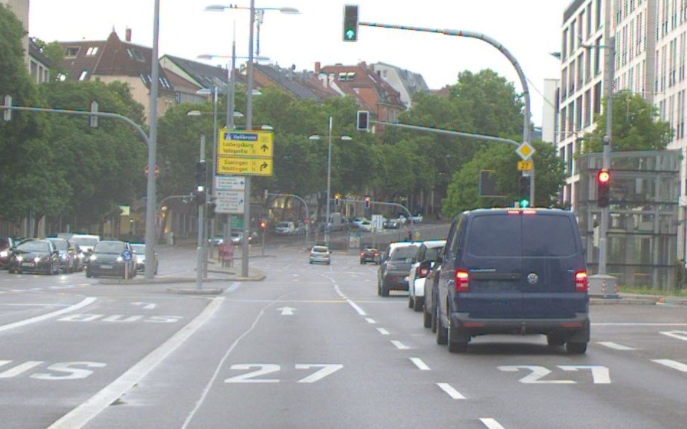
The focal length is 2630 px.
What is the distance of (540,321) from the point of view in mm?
34921

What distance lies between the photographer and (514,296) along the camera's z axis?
3495 centimetres

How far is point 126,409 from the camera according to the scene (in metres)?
22.8

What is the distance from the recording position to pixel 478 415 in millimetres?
22279

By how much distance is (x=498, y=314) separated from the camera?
3496cm
